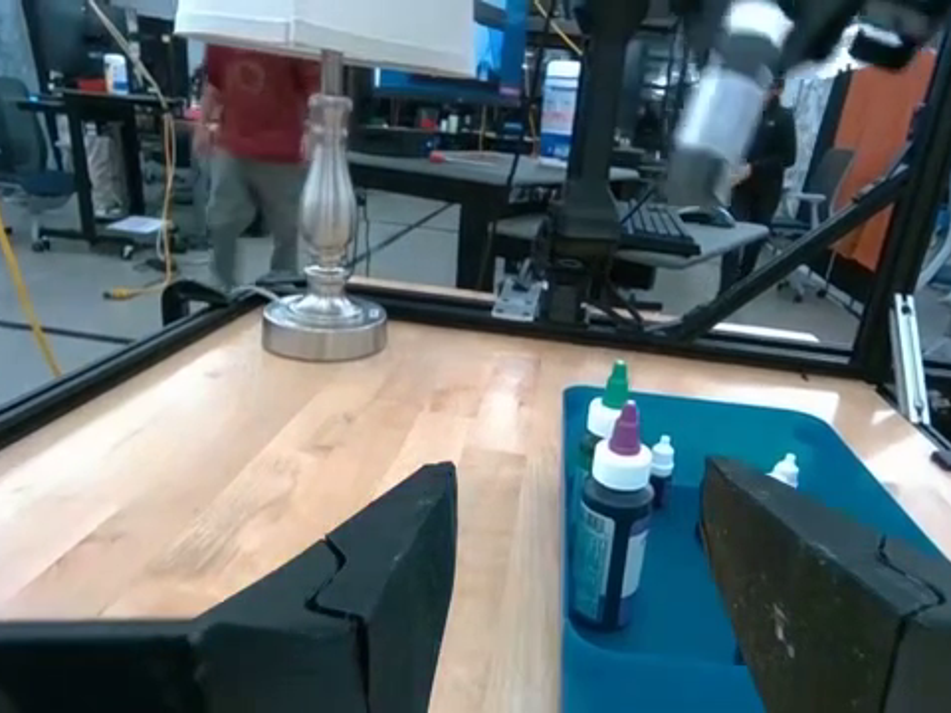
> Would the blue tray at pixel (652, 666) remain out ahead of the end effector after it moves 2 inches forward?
Yes
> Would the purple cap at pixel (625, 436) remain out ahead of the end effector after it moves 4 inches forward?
Yes
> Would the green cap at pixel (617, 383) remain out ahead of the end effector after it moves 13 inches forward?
No
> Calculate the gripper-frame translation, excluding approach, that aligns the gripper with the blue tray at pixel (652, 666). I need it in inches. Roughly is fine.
Aligning the claw with the blue tray at pixel (652, 666) in the gripper's own frame takes 2 inches to the right and 5 inches down.
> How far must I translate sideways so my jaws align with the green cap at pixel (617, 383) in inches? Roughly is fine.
To line the gripper up with the green cap at pixel (617, 383), it needs to move 2 inches to the right.
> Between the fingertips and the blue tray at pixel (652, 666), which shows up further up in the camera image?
In the camera image, the fingertips appear further up.
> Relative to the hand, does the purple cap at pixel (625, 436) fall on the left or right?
Relative to the gripper, the purple cap at pixel (625, 436) is on the right.
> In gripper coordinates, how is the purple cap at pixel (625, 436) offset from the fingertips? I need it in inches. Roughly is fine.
Measured from the fingertips in the gripper's frame, the purple cap at pixel (625, 436) lies 2 inches to the right, 3 inches down and 7 inches forward.
